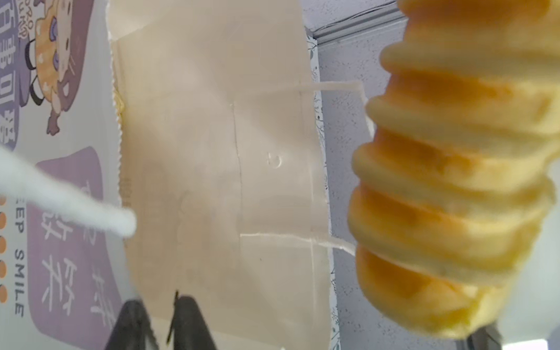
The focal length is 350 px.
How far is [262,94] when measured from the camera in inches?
8.54

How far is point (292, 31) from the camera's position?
0.670ft

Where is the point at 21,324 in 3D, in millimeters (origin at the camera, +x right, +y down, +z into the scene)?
(-109, 62, 135)

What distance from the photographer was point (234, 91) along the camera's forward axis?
224mm

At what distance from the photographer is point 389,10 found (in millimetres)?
889

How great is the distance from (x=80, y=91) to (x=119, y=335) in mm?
69

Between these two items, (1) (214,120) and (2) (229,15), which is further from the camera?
(1) (214,120)

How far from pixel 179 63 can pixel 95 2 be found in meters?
0.142

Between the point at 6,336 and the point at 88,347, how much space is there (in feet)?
0.239

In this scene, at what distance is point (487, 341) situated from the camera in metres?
0.185

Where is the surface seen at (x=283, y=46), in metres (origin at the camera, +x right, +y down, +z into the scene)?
(0.001, -0.070, 0.208)

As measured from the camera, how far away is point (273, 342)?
0.203m

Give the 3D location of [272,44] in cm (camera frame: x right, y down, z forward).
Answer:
(-0.5, -7.2, 20.9)

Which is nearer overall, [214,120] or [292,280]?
[292,280]

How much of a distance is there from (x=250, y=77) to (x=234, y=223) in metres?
0.085

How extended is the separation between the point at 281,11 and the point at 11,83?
151mm

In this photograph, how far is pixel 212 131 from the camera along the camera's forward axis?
0.773 ft

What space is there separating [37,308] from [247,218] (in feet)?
0.408

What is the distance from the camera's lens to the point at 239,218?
8.92 inches

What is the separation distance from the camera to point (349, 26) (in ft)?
3.073
